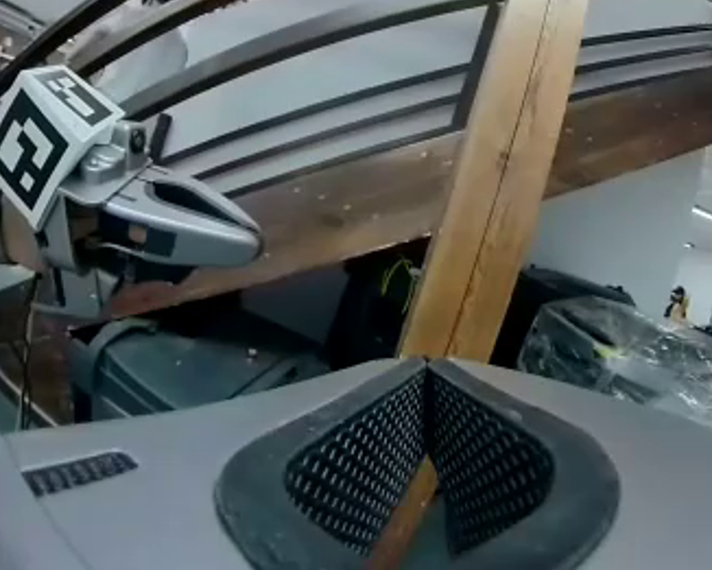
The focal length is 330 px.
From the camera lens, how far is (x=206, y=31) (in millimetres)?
1826

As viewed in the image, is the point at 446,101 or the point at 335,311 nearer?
the point at 335,311

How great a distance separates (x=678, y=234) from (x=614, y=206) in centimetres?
63.1

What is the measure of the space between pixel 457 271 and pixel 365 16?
50.4cm

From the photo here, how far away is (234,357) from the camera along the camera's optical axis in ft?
2.928

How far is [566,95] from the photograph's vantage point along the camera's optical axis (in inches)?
16.04

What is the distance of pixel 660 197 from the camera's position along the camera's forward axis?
1.563m

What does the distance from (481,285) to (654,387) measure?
596 mm

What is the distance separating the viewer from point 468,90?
5.381 ft

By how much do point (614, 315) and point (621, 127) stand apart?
2.022 ft

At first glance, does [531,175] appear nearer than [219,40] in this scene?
Yes

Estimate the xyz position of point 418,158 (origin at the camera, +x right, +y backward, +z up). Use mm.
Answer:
(122, -626, 255)

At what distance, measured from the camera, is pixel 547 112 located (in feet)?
1.390

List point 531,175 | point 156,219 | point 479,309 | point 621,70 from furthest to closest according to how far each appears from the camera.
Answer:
point 621,70
point 479,309
point 531,175
point 156,219

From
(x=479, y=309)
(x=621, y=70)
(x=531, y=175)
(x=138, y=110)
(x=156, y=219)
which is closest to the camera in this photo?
(x=156, y=219)

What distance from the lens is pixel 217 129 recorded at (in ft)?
6.516

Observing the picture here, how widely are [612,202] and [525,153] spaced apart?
1780mm

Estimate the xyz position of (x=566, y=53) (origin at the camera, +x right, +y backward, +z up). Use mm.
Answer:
(348, -387, 380)

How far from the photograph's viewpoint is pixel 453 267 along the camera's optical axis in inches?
20.42

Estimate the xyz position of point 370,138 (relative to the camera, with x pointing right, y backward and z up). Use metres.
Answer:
(0.063, -1.866, 0.875)

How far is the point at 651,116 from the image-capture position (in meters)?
0.492

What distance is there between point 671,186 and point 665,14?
1389 millimetres
